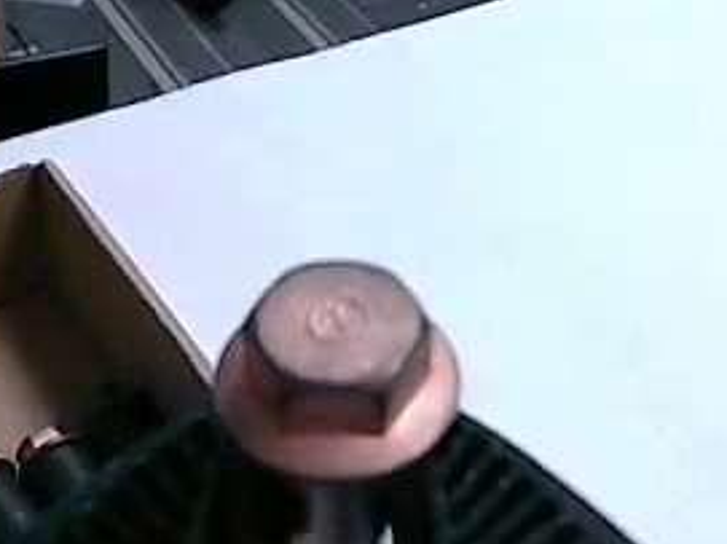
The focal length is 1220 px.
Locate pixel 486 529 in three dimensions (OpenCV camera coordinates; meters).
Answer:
(0.010, 0.022, 0.103)

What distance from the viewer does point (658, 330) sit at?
382mm

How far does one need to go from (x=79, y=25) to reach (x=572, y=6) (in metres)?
0.896

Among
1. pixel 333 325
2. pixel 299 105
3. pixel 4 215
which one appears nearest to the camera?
pixel 333 325

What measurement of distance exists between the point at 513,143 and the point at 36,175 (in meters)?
0.174

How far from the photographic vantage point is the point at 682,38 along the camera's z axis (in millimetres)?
485

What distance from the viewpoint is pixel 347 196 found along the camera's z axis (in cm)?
41.0

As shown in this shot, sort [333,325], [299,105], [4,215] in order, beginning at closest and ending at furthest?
[333,325]
[4,215]
[299,105]

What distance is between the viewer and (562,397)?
1.189 ft

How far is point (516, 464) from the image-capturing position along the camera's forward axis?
11.1 cm

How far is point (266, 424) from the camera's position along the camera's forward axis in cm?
10.7

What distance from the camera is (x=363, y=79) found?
0.452 m

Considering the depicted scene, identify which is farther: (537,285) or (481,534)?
(537,285)

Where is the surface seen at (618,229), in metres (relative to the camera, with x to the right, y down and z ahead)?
(0.086, -0.015, 0.410)

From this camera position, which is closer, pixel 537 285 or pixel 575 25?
pixel 537 285

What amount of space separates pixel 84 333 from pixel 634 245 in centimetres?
18.1

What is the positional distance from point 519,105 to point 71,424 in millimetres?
205

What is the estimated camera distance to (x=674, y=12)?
1.626 ft

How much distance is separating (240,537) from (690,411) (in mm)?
273

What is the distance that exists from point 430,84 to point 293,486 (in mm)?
357

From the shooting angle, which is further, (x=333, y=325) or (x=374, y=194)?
(x=374, y=194)

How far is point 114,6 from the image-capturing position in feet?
4.305

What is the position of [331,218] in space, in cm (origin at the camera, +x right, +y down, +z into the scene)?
(-1.1, -1.8, 40.4)
